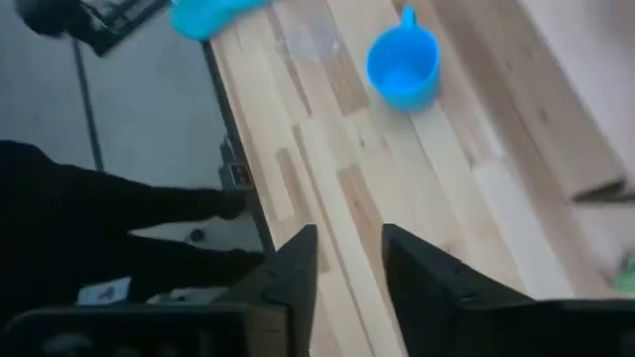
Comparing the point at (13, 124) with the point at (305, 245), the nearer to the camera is the point at (305, 245).
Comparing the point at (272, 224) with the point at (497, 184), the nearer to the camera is the point at (497, 184).
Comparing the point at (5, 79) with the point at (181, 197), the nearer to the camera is the point at (181, 197).
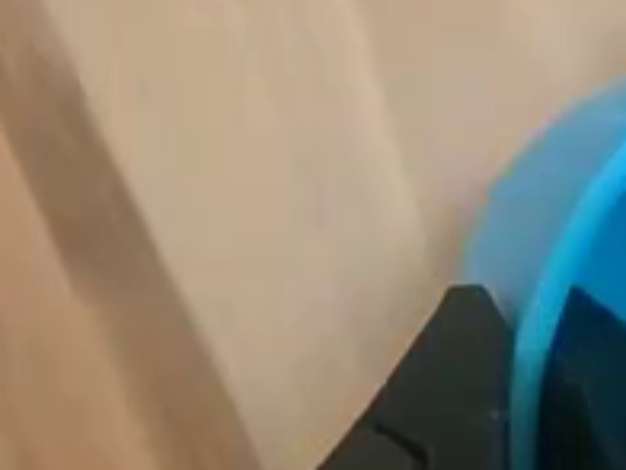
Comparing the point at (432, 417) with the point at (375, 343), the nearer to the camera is the point at (432, 417).
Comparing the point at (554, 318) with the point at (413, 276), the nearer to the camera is the point at (554, 318).
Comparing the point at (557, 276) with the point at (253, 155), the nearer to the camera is the point at (557, 276).
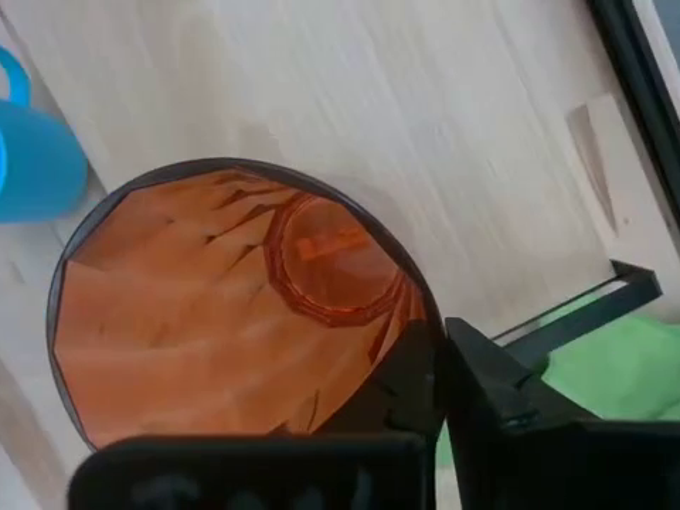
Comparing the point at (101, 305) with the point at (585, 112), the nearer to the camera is the point at (101, 305).
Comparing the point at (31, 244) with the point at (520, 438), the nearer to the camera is the point at (520, 438).
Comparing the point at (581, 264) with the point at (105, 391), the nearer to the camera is the point at (105, 391).
